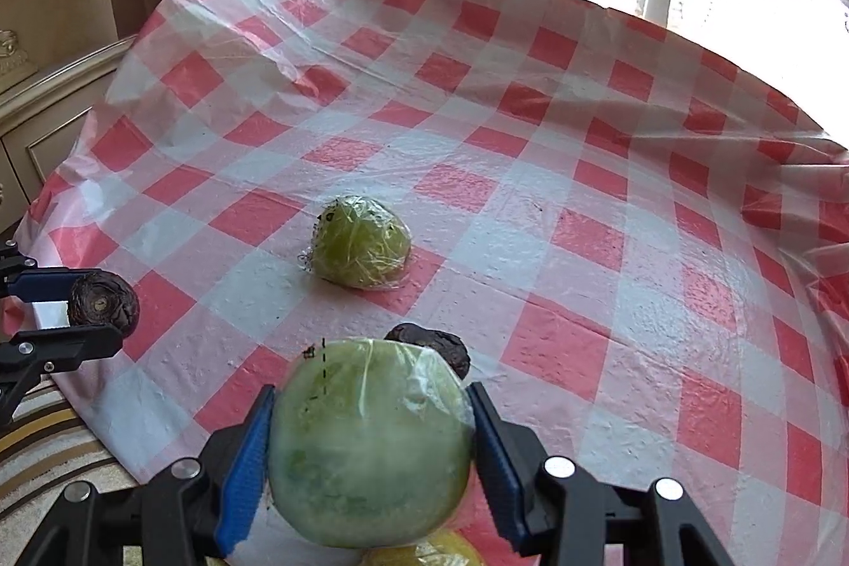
| distance from camera to the green fruit at (360, 240) (cm) | 21.6 |
| width of the green fruit at (360, 240) (cm) | 5.6 |
| camera depth of the dark wrinkled fruit at (423, 334) (cm) | 18.3 |
| spatial distance the green fruit at (360, 240) to the dark wrinkled fruit at (423, 334) (cm) | 6.6 |
